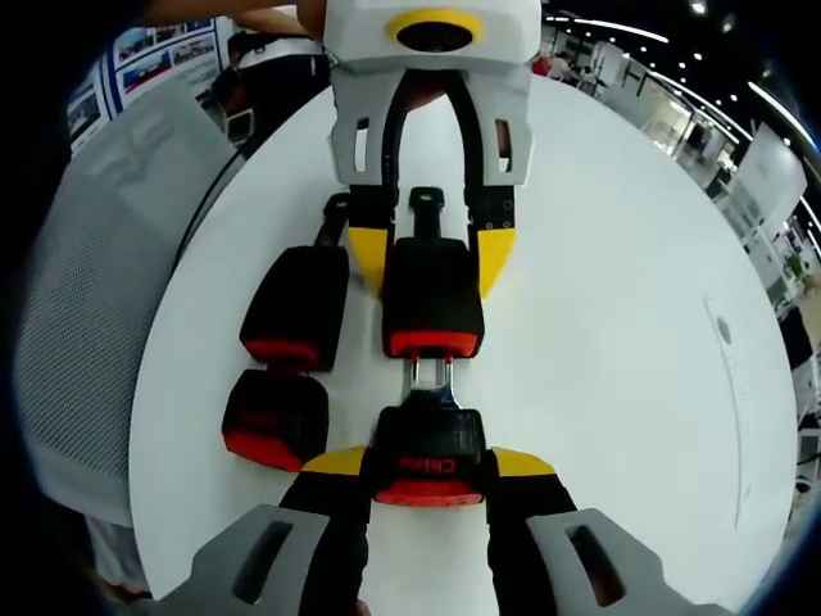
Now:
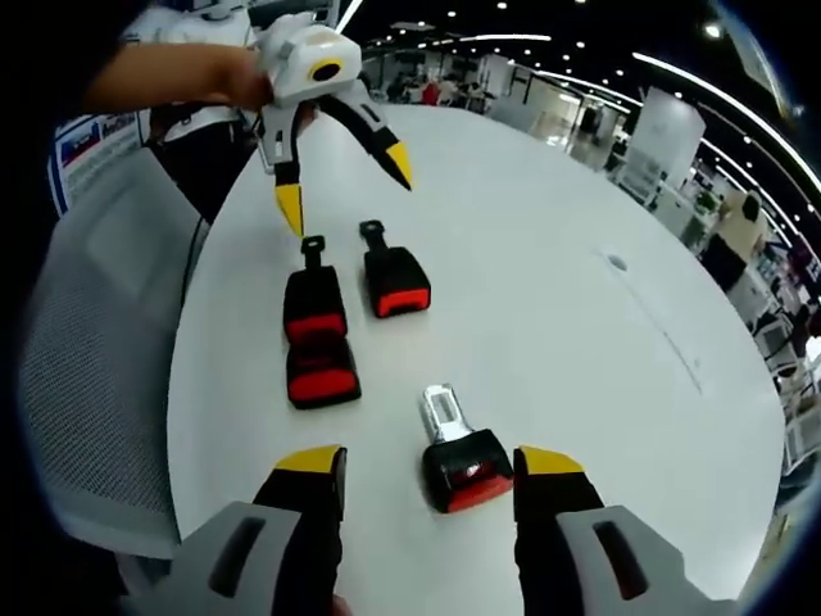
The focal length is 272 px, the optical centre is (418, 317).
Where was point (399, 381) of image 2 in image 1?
hidden
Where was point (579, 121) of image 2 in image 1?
[687, 134]
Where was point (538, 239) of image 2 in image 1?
[649, 270]
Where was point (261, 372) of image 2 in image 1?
[221, 384]
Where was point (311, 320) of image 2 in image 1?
[278, 343]
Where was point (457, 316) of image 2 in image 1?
[509, 378]
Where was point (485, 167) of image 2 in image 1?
[595, 152]
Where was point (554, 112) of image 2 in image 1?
[664, 118]
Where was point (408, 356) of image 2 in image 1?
hidden
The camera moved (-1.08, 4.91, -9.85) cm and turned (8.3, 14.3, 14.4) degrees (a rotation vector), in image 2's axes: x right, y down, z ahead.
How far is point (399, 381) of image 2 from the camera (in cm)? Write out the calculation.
Match in image 1: hidden, so can't triangulate
Depth ≈ 20.4 cm
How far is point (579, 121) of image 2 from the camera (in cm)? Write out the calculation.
Match in image 1: (687, 134)
Lens distortion: too large to triangulate
Depth ≈ 369.5 cm
